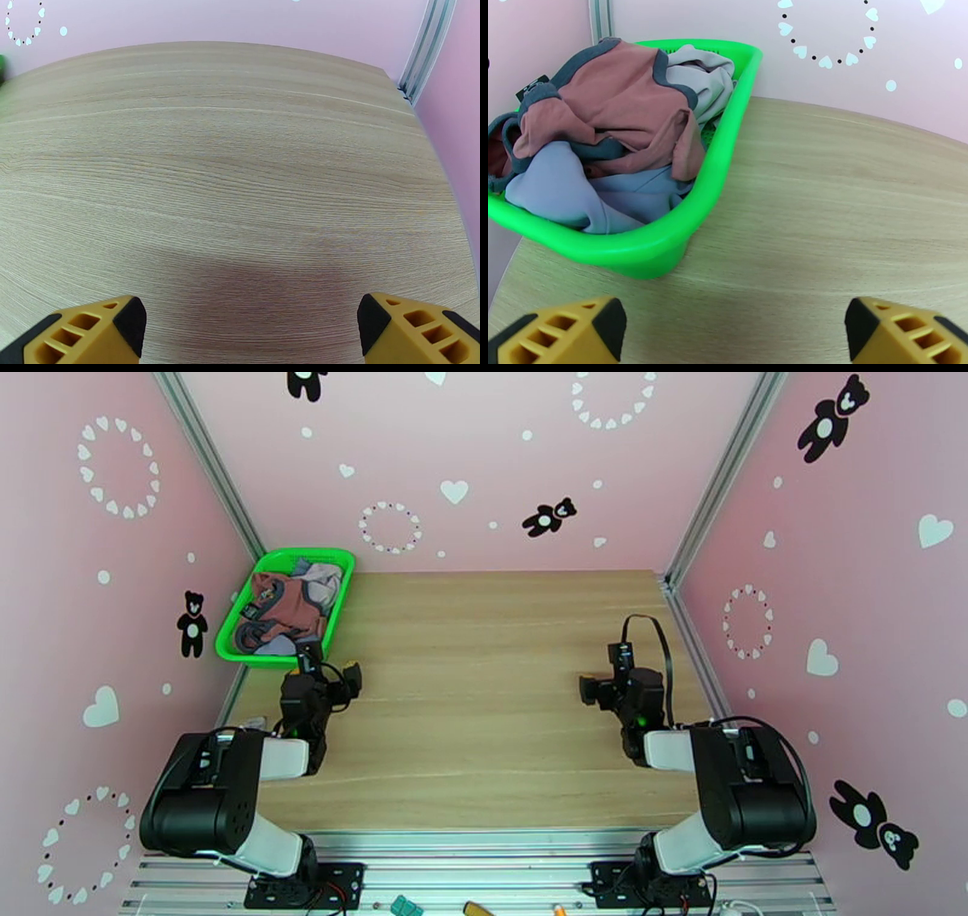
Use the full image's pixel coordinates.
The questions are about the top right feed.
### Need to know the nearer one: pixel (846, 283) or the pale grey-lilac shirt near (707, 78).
pixel (846, 283)

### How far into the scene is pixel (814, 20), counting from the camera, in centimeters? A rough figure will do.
33 centimeters

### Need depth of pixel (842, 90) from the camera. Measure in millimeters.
397 millimeters

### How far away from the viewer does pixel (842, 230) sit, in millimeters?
230 millimeters

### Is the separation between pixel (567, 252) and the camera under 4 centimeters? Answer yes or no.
no

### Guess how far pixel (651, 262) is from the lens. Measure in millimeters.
160 millimeters

